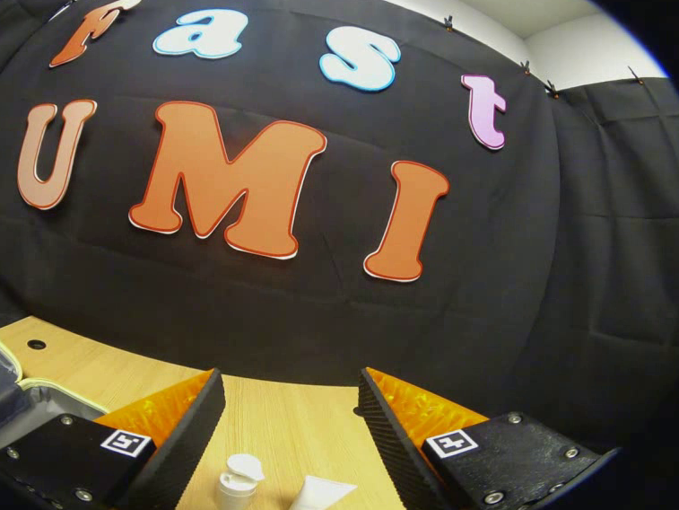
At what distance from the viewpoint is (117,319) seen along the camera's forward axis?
51.1 cm

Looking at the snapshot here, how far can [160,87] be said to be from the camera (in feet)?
1.426

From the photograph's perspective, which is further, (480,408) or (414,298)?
(480,408)

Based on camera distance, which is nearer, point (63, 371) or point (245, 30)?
point (63, 371)

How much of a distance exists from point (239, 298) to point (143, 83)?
604 millimetres

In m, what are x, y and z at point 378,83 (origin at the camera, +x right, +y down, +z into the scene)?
(0.115, -0.458, 0.576)

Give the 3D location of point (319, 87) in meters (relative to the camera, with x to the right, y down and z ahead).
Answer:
(-0.027, -0.419, 0.540)

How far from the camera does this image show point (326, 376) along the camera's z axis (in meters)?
0.706

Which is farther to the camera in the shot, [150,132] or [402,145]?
[402,145]

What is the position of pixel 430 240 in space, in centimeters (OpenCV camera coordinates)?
(22.4, -3.9, 68.3)

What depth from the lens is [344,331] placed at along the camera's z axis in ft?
2.203

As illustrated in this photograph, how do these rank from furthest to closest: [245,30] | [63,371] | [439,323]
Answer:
[439,323], [245,30], [63,371]

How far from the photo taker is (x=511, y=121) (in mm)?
724

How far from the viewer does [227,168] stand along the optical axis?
1.673ft

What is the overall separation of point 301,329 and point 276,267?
180 mm

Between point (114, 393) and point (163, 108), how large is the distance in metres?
0.694

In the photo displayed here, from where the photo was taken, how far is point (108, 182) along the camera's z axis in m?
0.439

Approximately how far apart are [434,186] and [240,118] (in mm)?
476

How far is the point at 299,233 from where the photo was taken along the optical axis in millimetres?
582

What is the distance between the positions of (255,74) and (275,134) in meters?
0.181

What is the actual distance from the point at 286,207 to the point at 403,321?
1.411ft

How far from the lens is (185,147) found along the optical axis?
478mm

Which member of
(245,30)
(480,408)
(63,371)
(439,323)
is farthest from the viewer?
(480,408)
